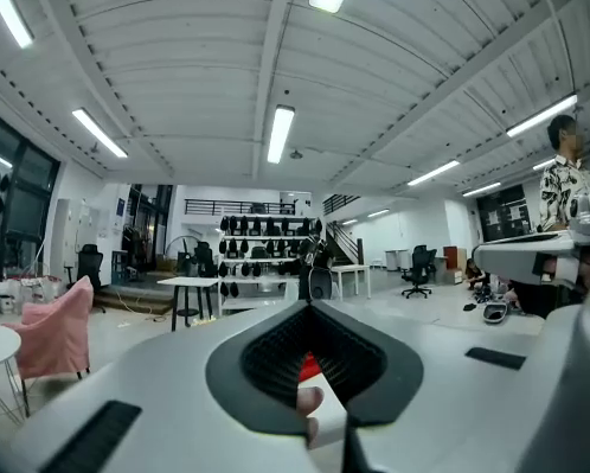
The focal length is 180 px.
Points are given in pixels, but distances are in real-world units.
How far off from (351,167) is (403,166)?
1254 mm

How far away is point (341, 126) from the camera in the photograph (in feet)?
7.292

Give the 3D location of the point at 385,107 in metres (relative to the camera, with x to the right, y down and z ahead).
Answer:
(1.151, -1.641, 1.746)

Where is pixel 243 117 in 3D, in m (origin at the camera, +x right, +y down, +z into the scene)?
(-0.734, -1.582, 2.072)

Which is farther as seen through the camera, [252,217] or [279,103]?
[252,217]

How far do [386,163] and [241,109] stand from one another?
2.962m

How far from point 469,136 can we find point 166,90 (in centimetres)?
464.2

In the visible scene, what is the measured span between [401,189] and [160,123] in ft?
18.712

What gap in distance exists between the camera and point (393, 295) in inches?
144.64

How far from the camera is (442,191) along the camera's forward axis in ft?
13.858

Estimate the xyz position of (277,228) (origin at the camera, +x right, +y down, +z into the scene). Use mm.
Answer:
(-344, -162, 3563)

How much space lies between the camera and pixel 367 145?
8.763ft

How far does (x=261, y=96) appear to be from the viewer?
1.500 metres

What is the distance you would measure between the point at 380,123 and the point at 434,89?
2.916ft

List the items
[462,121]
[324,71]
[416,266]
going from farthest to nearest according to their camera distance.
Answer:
[416,266] → [462,121] → [324,71]

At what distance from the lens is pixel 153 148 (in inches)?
99.99

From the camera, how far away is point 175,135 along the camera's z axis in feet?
7.641

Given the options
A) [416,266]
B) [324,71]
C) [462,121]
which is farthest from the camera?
[416,266]

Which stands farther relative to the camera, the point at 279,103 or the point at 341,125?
the point at 341,125

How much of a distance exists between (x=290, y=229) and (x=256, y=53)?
9.818ft

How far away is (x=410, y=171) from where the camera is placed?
11.618ft

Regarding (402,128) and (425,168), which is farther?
(425,168)

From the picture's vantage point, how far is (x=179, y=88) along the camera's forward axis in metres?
1.440
